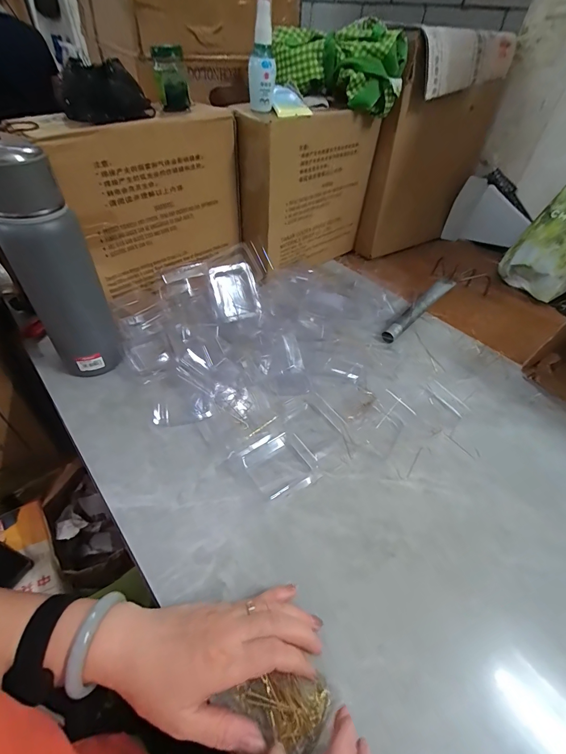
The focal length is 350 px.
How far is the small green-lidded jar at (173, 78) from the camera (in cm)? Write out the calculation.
Edges: (164, 45), (178, 112)
Real span ≈ 9.6 cm
Apparent span = sqrt((178 - 164)^2 + (112 - 45)^2) = 68 px
Depth = focal length * real span / apparent span = 350 * 9.6 / 68 = 49.4 cm
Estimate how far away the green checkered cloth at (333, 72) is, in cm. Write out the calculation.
Edges: (273, 54), (407, 54)
Real span ≈ 22.3 cm
Apparent span = 407 - 273 = 134 px
Depth = focal length * real span / apparent span = 350 * 22.3 / 134 = 58.2 cm
